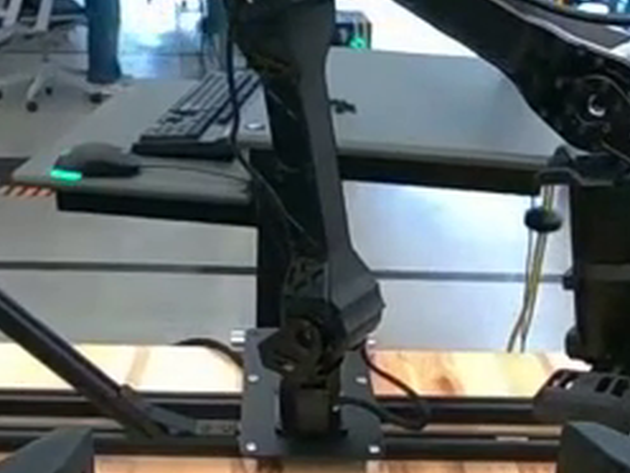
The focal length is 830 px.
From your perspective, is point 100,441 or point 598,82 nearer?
point 598,82

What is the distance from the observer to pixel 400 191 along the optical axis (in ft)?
12.684

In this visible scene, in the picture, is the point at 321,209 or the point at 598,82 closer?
the point at 598,82

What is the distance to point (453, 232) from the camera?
3461 mm

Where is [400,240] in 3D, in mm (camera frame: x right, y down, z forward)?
(334, 23, 3351)

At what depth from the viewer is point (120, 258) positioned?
3.025 m

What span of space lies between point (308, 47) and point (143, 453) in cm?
38.4

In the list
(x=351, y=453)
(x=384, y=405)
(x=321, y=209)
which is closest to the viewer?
(x=321, y=209)

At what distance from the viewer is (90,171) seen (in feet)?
3.865

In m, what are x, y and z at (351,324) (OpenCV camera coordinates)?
(0.028, 0.071, 0.653)

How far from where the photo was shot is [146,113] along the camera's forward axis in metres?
1.391

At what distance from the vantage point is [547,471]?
735mm

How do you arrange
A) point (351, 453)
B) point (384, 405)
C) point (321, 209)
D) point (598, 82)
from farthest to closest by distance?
point (384, 405), point (351, 453), point (321, 209), point (598, 82)

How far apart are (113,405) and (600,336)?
0.404m

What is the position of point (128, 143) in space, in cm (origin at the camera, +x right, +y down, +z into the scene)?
(-28.6, -13.9, 124.2)

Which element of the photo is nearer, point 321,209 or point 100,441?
point 321,209

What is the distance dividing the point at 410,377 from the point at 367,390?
0.092 meters

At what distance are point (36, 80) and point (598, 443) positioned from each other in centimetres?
507.6

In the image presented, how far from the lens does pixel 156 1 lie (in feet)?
16.220

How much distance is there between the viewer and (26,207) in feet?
11.293

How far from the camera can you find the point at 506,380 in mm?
863

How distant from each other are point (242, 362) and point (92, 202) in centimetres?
44.5

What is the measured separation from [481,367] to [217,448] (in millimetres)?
318
